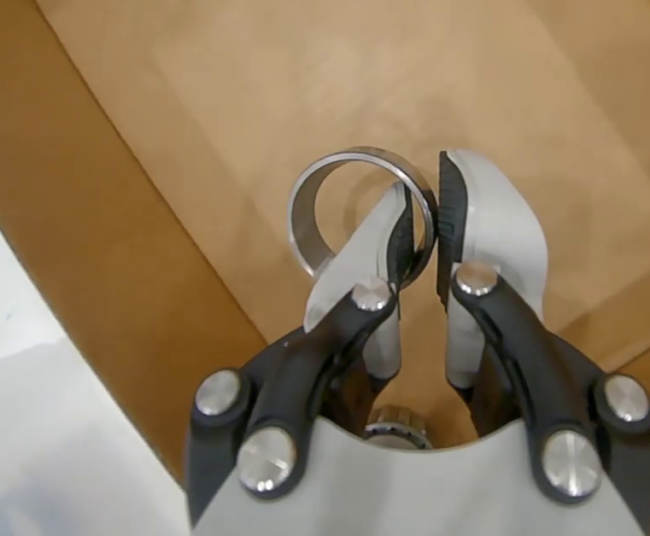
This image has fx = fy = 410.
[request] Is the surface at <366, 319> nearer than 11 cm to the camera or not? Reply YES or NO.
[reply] YES
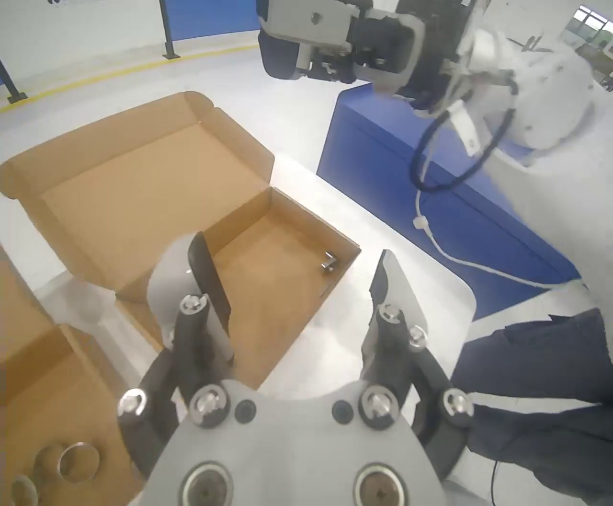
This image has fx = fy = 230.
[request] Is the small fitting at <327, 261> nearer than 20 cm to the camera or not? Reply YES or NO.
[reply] NO
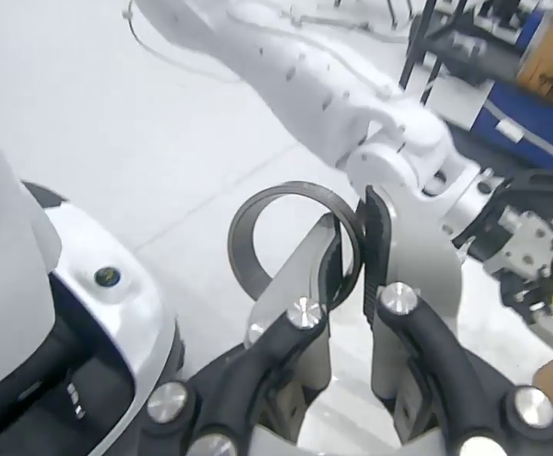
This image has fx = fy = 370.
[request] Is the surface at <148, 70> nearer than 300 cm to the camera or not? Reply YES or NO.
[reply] YES
